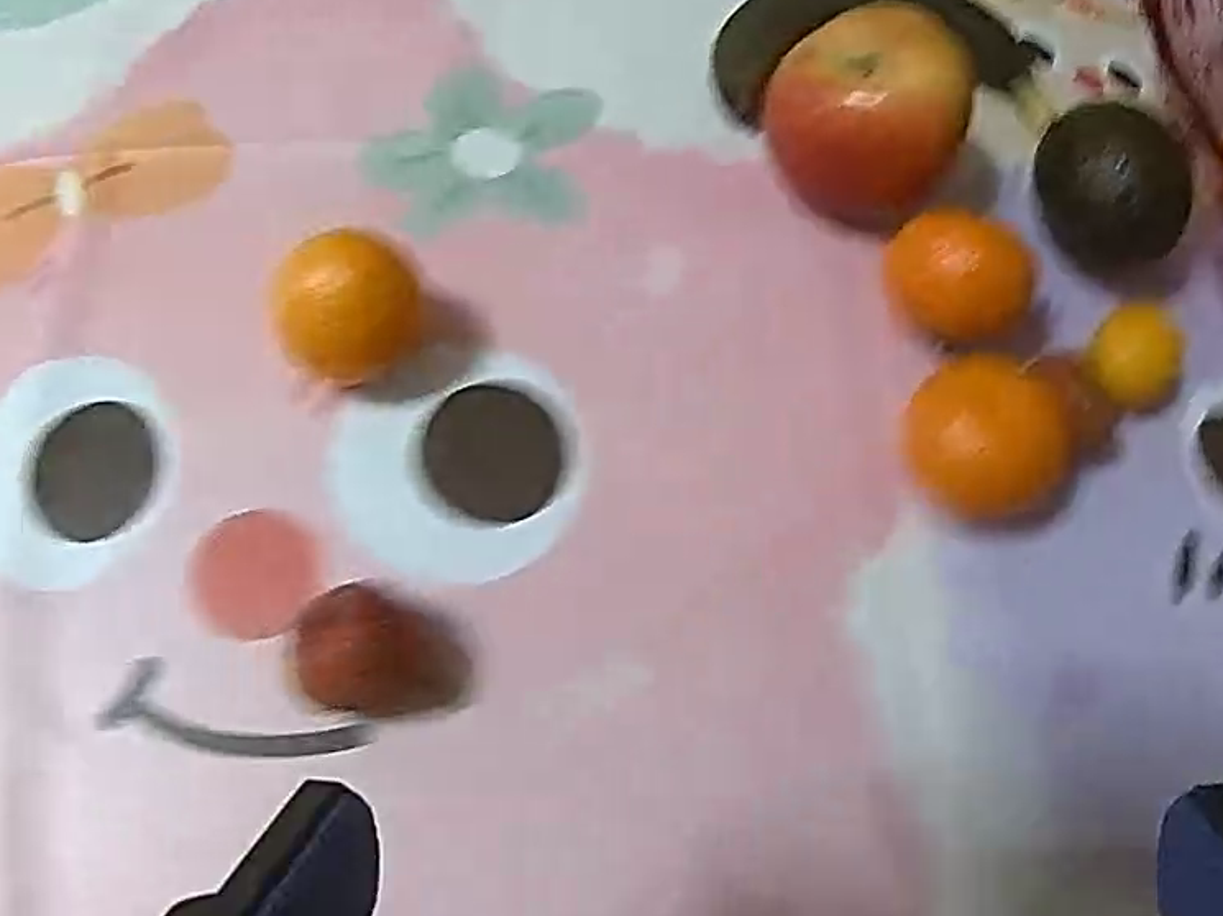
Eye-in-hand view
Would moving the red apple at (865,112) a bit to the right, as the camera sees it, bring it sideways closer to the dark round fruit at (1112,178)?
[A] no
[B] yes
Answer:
B
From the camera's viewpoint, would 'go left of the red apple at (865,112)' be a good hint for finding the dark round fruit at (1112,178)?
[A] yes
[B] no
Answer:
B
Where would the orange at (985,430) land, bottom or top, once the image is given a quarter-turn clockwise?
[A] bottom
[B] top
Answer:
A
